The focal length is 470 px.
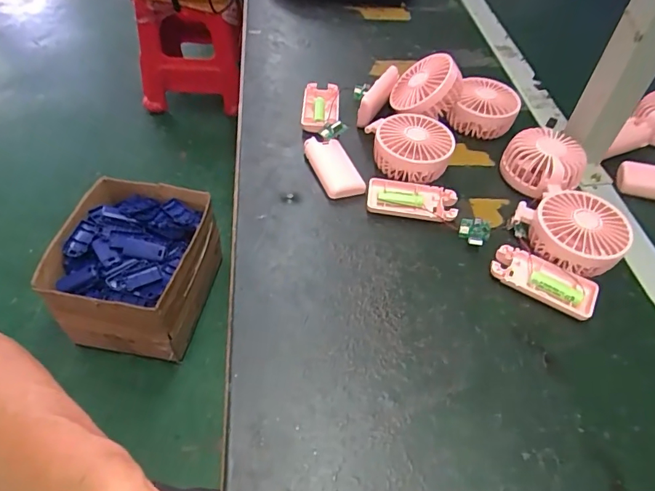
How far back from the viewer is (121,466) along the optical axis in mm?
271

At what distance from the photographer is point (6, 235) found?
133.4cm

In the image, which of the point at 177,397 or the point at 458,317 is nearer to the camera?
the point at 458,317

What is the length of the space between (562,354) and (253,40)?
0.618 meters

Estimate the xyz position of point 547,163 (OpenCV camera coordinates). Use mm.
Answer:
(246, -91, 522)

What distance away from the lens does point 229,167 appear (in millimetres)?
1614

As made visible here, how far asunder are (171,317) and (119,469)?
701 millimetres

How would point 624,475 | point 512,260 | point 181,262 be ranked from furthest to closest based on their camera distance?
point 181,262, point 512,260, point 624,475

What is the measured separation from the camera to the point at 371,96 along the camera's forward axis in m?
0.578

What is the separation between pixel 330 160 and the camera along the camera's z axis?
1.719ft

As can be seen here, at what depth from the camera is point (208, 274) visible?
3.779 ft

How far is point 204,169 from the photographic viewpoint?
169.1 centimetres

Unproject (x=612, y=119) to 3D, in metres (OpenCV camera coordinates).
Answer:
(0.321, -0.143, 0.527)

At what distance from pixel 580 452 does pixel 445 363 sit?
11.5 cm

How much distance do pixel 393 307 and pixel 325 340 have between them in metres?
0.071

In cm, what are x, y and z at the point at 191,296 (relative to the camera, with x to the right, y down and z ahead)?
(-31.5, 11.7, 108.0)

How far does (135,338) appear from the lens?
1.025m

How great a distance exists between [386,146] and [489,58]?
0.339 meters

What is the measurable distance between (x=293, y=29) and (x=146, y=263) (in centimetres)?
59.0

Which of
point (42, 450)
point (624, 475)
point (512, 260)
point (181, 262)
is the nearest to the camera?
point (42, 450)

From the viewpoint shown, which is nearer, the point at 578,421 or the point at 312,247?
the point at 578,421

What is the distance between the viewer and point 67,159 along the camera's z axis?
1.690 m

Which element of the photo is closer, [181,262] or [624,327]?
[624,327]
